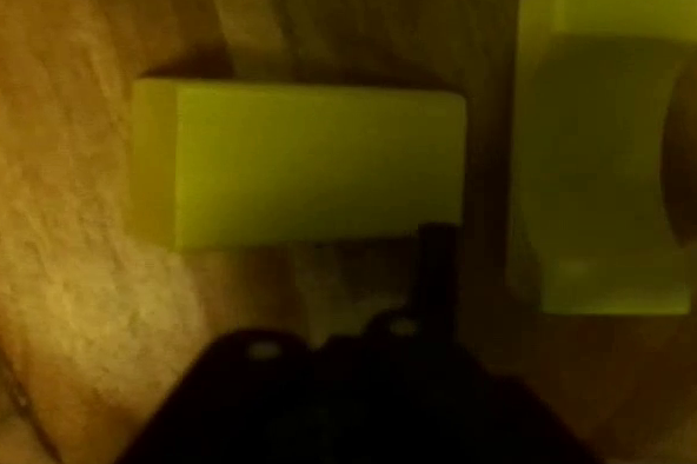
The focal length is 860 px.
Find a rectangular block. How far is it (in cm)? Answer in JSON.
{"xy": [316, 166], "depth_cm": 15.8}
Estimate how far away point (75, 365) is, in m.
0.163
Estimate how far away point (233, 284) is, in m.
0.171
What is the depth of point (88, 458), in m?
0.163
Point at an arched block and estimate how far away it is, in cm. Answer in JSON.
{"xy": [586, 137], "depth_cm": 17.3}
